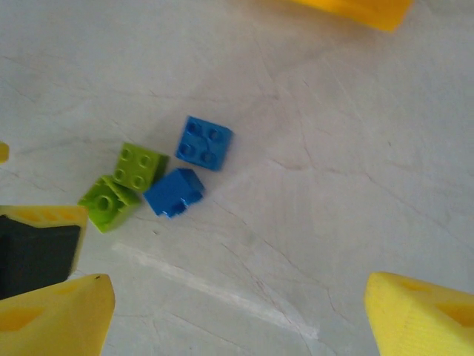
Operator: Looking at this frame, how far are the fingertips from the square blue brick at pixel column 204, row 142?
A: 12.8 cm
B: 21.0 cm
Robot: A
Operator: Teleop check — nudging the hand 5 cm forward, would it still be short of the green lego at pixel column 141, row 166?
A: Yes
B: No
Robot: A
Operator: Where does the green lego at pixel column 141, row 166 sit laterally compared with the fingertips?
A: 6.9 cm to the left
B: 6.9 cm to the right
Robot: A
